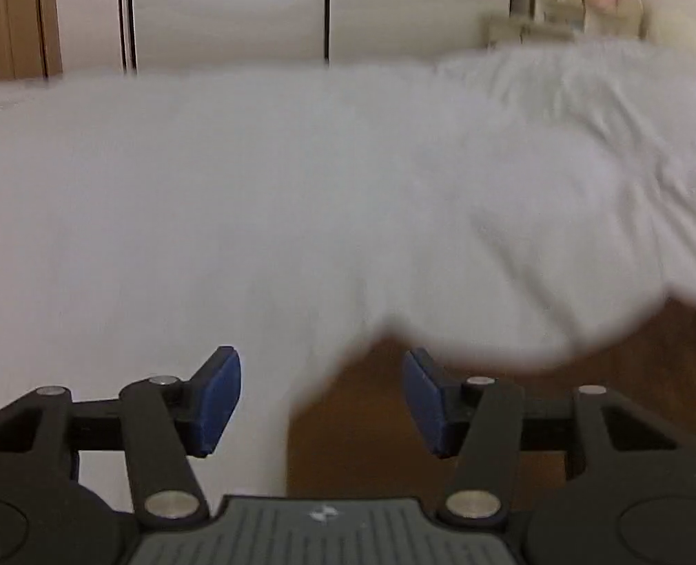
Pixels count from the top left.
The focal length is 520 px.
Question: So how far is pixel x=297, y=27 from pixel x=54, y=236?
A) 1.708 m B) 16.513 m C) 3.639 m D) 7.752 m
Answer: A)

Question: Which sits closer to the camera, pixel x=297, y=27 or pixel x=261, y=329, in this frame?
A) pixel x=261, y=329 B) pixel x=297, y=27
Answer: A)

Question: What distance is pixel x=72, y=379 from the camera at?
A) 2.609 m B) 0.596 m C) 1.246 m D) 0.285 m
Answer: D)

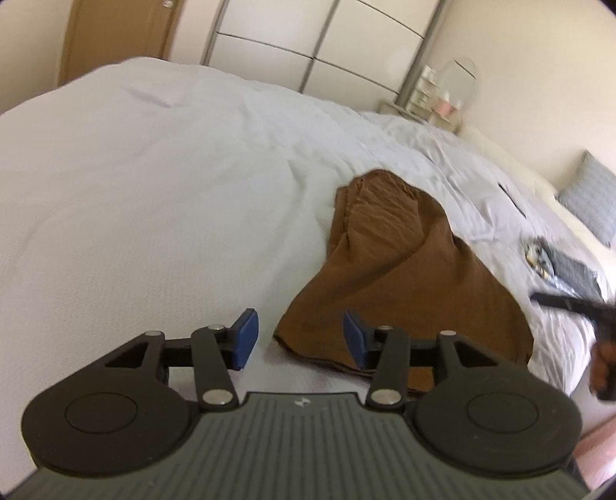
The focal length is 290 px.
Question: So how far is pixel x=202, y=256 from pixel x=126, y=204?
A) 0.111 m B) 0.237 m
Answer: A)

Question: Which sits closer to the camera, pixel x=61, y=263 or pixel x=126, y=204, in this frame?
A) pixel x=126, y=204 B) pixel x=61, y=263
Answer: B)

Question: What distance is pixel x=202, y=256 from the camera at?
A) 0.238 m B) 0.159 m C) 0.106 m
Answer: A)

